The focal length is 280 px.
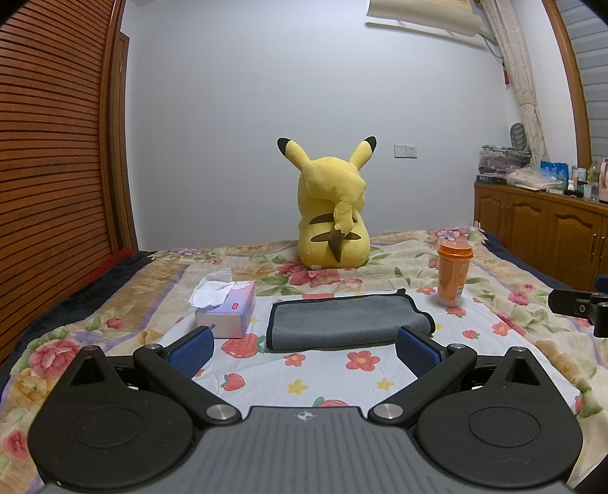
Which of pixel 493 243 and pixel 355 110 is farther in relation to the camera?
pixel 355 110

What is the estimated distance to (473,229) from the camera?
3.637 ft

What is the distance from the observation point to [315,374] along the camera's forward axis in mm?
392

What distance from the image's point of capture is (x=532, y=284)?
642 mm

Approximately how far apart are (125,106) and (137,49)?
0.482 meters

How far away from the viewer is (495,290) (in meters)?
0.643

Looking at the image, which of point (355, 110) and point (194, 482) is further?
point (355, 110)

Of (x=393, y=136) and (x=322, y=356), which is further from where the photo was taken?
(x=393, y=136)

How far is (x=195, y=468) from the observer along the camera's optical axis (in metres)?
0.040

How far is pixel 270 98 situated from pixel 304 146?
397mm

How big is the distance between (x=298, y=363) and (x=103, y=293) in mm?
579

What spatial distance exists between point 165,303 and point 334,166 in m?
0.607

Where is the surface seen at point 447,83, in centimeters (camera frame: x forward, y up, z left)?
(157.1, 131.0, -101.9)

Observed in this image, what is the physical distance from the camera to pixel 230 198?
1.791 metres

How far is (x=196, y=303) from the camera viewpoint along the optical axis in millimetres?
477

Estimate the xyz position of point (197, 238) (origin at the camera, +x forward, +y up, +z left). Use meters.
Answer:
(1.862, 0.169, 0.764)

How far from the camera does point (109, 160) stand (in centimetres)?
76.6

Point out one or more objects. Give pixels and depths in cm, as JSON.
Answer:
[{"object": "towel", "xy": [348, 319], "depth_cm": 52.4}, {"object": "tissue box", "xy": [226, 310], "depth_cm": 48.2}, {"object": "orange cup", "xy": [452, 275], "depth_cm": 54.0}, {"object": "yellow plush toy", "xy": [333, 212], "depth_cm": 84.9}, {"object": "bed", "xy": [125, 304], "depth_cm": 60.2}]
